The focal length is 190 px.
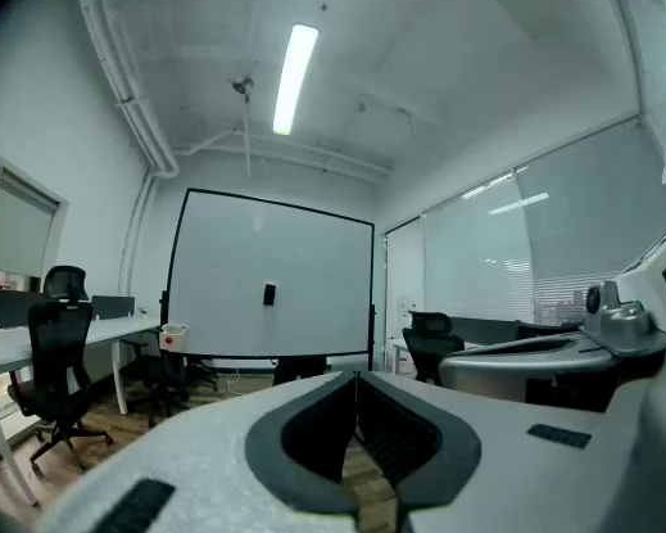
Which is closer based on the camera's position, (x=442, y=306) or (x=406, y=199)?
(x=442, y=306)

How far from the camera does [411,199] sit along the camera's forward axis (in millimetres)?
2704

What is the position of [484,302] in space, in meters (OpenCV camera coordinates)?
(1.449, 0.336, 1.516)

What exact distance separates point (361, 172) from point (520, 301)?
3119mm

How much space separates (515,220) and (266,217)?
2004mm

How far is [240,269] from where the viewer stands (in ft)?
3.258

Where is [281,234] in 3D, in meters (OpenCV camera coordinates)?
(-0.294, -0.184, 1.100)

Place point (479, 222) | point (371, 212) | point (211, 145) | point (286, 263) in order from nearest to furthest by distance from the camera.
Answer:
point (286, 263) → point (479, 222) → point (211, 145) → point (371, 212)

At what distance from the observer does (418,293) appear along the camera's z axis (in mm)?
2424

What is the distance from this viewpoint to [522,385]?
2.24 inches

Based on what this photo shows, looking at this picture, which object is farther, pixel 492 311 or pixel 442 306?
pixel 442 306

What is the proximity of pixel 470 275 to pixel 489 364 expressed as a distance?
210.4cm

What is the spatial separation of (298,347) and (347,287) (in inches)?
18.22

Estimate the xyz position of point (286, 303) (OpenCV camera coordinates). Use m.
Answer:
(-0.257, 0.204, 1.052)

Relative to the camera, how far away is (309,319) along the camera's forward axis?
3.553 ft

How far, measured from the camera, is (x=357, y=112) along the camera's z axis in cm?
230.3

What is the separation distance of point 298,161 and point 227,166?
113.9cm

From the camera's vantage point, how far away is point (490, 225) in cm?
152.1

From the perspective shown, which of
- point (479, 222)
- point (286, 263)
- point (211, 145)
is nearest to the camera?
point (286, 263)

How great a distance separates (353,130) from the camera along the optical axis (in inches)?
103.58

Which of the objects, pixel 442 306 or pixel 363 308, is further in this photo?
pixel 442 306

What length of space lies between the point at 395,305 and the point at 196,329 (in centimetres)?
261.8

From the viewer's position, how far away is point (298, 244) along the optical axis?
1.128 metres
